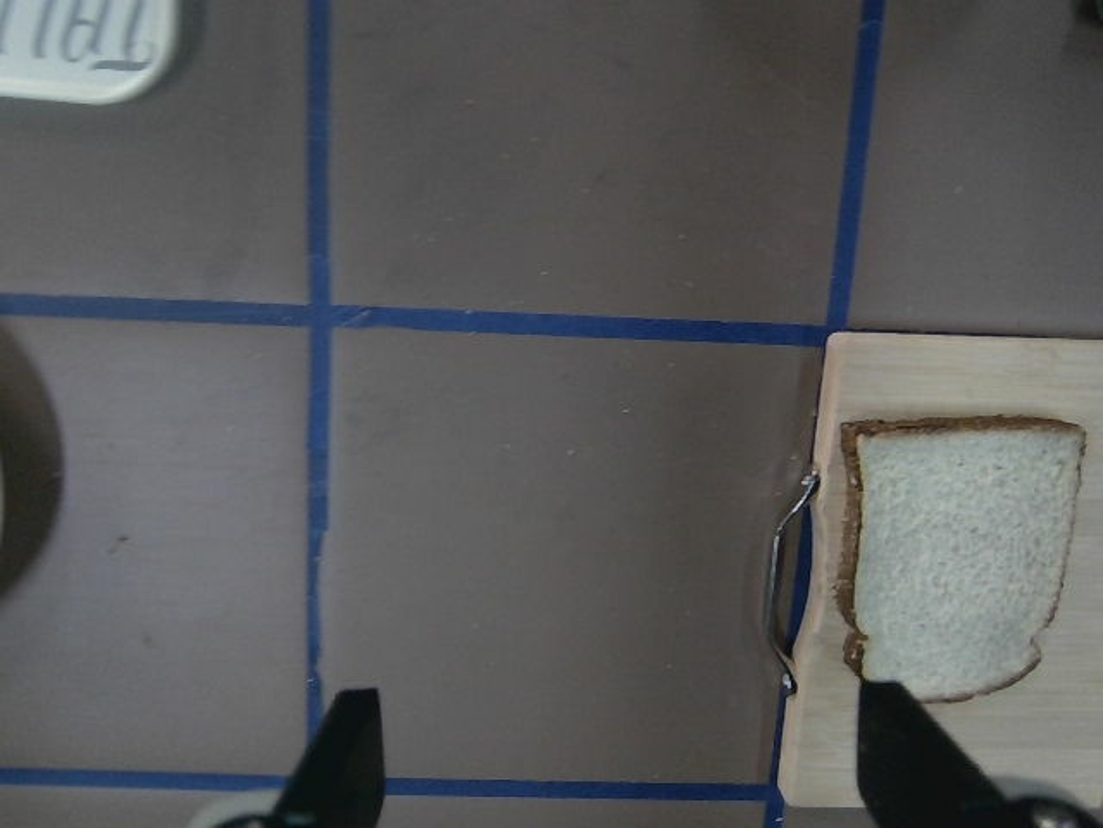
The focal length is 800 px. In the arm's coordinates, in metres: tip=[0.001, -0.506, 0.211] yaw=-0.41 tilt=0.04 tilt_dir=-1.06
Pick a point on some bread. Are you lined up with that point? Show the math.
Bread: pixel (959, 501)
Spot straight below the gripper: (564, 470)
Offset right in the picture ≈ 0.178 m
Offset up in the picture ≈ -0.013 m
Picture right, in the arm's axes = (cos(yaw), sin(yaw)) = (cos(-0.41), sin(-0.41)) = (0.917, -0.399)
Picture up, in the arm's axes = (-sin(yaw), cos(yaw)) = (0.399, 0.917)
Move = offset right × picture right + offset up × picture up = 0.178 × (0.917, -0.399) + (-0.013) × (0.399, 0.917) = (0.158, -0.083) m
New position = tip + move = (0.001, -0.506) + (0.158, -0.083) = (0.159, -0.589) m
Distance to move = √(0.158² + (-0.083)²) = 0.178 m
Lined up (within 0.02 m)? 0.178 ≥ 0.02, so no
